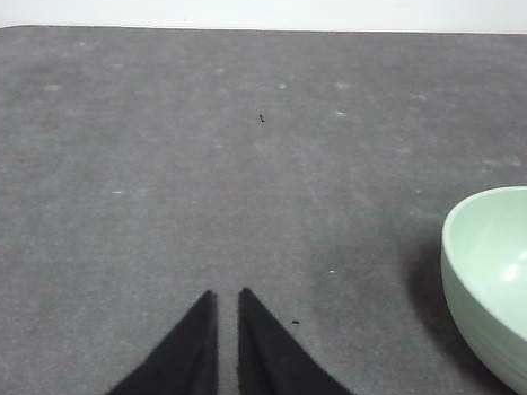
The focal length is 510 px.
Project the fingertip-to-bowl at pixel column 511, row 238 vector onto the approach axis: how long is it?
(1) 6.2 inches (2) 12.3 inches (3) 3.2 inches

1

What's the lateral misalignment of the bowl relative to the jaws?
(1) left 6.3 inches (2) right 6.3 inches

2

